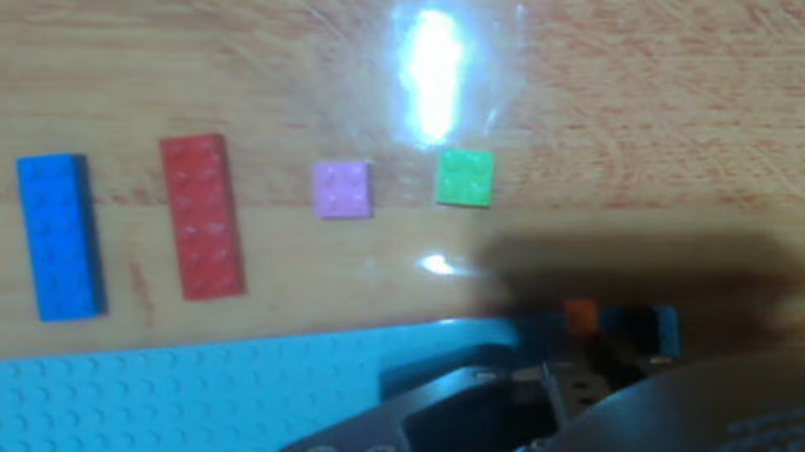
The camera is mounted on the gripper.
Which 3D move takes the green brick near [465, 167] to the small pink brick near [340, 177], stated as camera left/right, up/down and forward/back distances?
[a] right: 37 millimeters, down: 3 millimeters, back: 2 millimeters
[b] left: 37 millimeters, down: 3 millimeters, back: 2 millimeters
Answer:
b
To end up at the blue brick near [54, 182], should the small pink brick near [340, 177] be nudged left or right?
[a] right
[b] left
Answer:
b
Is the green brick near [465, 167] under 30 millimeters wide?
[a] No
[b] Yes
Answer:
b
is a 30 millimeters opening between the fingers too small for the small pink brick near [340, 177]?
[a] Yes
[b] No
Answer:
b
